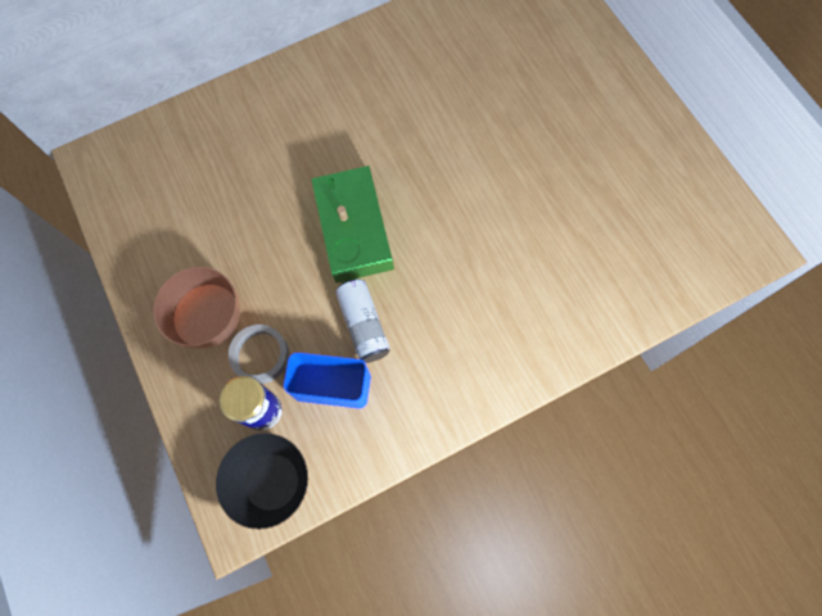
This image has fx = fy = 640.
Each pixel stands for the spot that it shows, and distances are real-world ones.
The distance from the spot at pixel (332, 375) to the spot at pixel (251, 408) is 17.1 cm.
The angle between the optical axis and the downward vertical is 18 degrees.
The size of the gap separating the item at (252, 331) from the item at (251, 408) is 1.1 cm.
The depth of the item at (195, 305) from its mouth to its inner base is 5.5 cm.
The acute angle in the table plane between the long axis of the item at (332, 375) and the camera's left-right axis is 7 degrees.
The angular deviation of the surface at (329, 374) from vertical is 89 degrees.
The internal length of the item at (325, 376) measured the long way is 12.0 cm.
